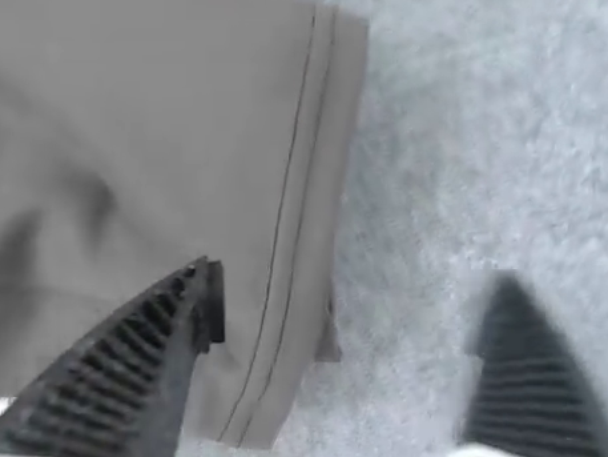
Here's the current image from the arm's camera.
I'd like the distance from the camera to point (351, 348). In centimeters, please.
around 26.1 cm

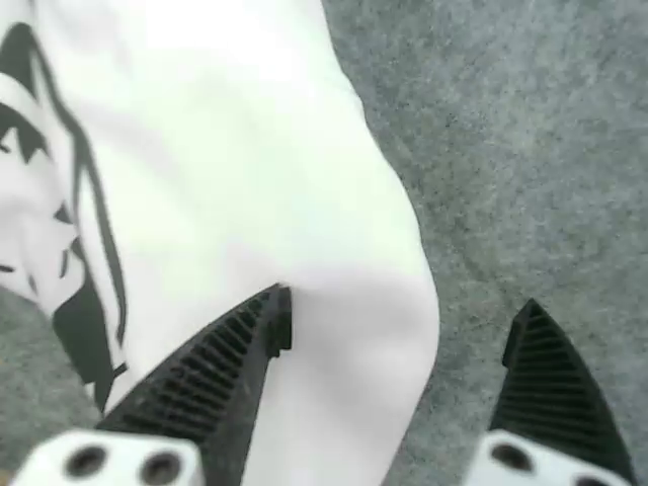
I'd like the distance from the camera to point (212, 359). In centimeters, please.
around 10.0 cm

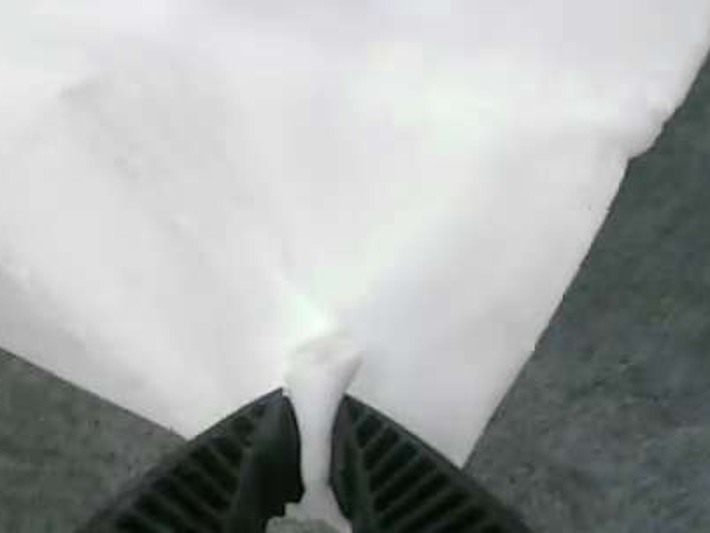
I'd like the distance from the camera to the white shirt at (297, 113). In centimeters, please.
around 15.4 cm

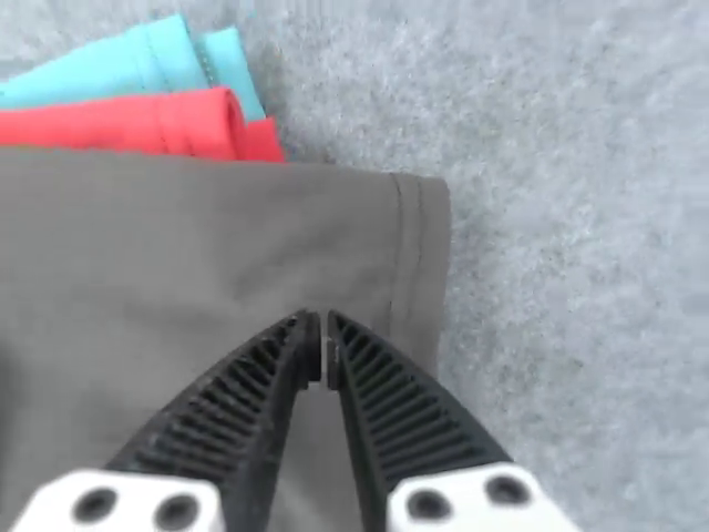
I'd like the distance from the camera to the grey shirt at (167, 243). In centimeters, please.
around 13.2 cm

